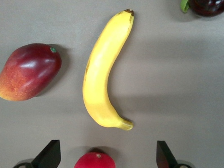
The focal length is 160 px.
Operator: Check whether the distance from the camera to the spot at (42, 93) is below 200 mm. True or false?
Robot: False
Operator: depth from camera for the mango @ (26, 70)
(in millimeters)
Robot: 232 mm
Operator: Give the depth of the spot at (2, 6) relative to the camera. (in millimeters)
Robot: 272 mm
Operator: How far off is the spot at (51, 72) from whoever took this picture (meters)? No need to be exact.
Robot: 0.25 m
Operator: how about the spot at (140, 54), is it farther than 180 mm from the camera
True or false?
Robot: True
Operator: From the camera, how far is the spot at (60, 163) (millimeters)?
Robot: 333 mm
